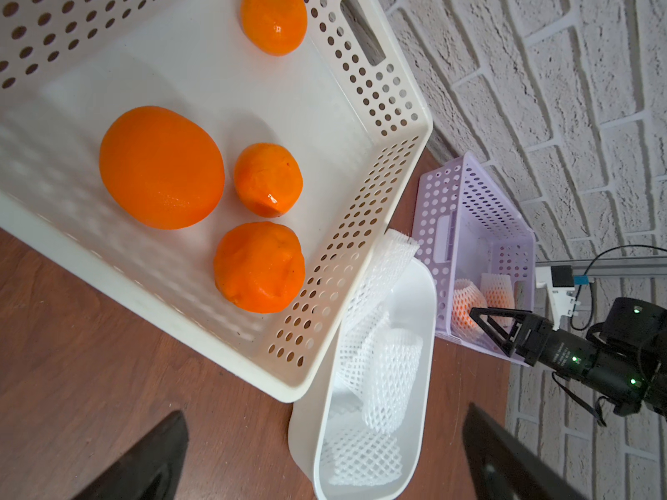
How far away does the spot at column 406, row 318 sit from the point where this was shot? Answer in a sentence. Answer: The camera sees the spot at column 406, row 318 at a depth of 37.8 cm.
In this image, which is closer: the spot at column 58, row 107 or the spot at column 427, row 126? Answer in a sentence. Answer: Measured from the camera, the closer of the spot at column 58, row 107 and the spot at column 427, row 126 is the spot at column 58, row 107.
Distance of the spot at column 94, row 364 from the lens? Answer in a sentence. Answer: In camera coordinates, the spot at column 94, row 364 has a depth of 19.2 cm.
What's the camera's distance to the spot at column 628, row 96? Answer in a sentence. Answer: The spot at column 628, row 96 is at a depth of 37.2 cm.
How far from the camera would you say the spot at column 59, row 442 is? Answer in a sentence. Answer: The camera is separated from the spot at column 59, row 442 by 17.9 cm.
